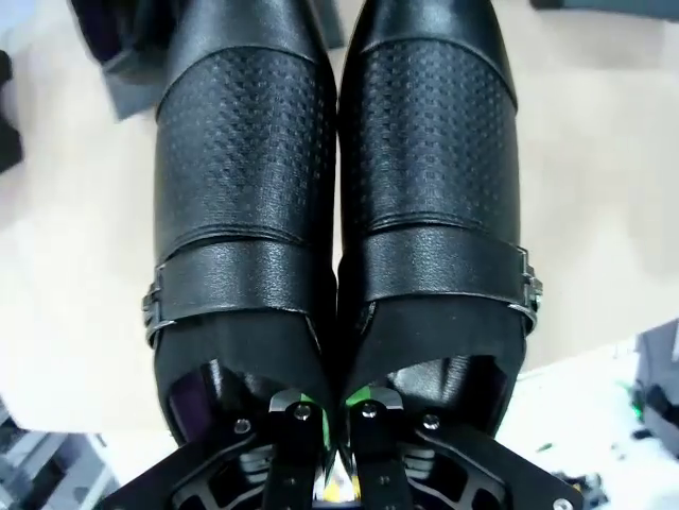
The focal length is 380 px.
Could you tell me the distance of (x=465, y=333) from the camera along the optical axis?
0.360 ft

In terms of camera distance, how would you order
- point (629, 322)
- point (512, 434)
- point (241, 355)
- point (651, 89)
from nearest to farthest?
point (241, 355) < point (651, 89) < point (629, 322) < point (512, 434)

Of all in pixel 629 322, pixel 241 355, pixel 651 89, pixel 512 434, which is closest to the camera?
pixel 241 355

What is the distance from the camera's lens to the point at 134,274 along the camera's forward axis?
1.261 ft

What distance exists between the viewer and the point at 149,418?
1.451 feet

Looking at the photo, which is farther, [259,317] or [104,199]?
[104,199]

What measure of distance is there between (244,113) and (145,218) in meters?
0.30

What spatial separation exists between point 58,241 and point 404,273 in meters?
0.45

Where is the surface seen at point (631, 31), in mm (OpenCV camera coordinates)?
(344, -294, 299)

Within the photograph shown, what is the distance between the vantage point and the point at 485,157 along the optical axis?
0.411 feet

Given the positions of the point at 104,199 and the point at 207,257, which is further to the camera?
the point at 104,199

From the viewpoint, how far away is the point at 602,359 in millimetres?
552

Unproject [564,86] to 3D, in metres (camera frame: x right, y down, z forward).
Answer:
(0.231, -0.199, 0.326)

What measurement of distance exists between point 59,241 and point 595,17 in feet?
2.24

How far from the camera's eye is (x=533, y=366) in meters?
0.42

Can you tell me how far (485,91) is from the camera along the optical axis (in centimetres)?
12.6

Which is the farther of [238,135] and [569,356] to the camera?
[569,356]

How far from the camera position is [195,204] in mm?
121

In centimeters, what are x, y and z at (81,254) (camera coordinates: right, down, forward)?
(-31.3, -2.4, 37.6)

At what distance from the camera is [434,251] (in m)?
0.12

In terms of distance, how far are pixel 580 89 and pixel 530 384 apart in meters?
0.46

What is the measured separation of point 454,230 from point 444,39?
7.4cm

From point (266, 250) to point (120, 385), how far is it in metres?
0.44
